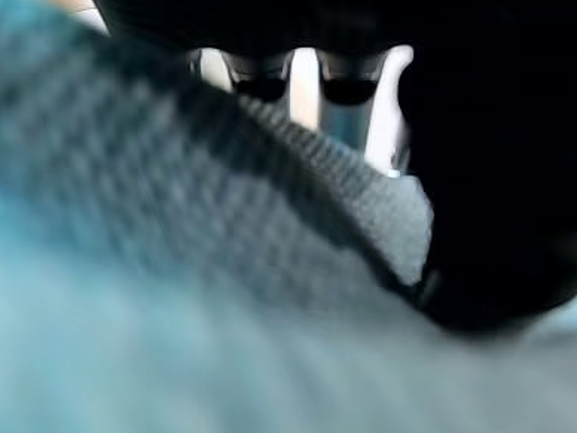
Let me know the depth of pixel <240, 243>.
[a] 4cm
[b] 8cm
[b] 8cm
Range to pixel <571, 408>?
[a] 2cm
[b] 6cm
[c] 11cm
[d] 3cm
[b] 6cm
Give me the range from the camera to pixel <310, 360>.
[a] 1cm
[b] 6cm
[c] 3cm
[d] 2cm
[b] 6cm
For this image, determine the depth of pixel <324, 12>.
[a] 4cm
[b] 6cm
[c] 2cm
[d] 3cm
[b] 6cm
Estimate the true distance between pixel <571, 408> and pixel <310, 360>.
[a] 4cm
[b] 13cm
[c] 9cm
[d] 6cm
[a] 4cm
